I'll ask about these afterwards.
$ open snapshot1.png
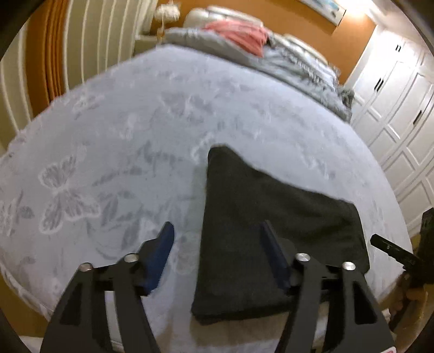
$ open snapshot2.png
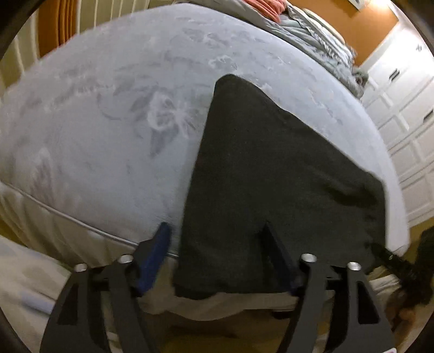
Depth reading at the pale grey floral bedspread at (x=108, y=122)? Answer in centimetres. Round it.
13 cm
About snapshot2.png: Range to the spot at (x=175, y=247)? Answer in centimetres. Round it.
11 cm
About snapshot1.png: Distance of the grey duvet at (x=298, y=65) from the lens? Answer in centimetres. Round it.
109 cm
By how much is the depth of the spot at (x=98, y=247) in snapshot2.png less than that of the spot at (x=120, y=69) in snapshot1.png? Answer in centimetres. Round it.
32 cm
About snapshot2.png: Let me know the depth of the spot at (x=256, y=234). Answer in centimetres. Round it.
13 cm
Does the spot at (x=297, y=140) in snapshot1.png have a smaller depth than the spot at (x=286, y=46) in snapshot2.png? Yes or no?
Yes
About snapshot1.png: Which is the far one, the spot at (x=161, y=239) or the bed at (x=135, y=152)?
The bed at (x=135, y=152)
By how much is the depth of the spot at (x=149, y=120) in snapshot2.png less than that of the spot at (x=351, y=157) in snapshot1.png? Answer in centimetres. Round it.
42 cm
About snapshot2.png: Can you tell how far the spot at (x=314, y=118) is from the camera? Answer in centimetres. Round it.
28 cm
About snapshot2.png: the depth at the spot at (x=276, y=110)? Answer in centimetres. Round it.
19 cm
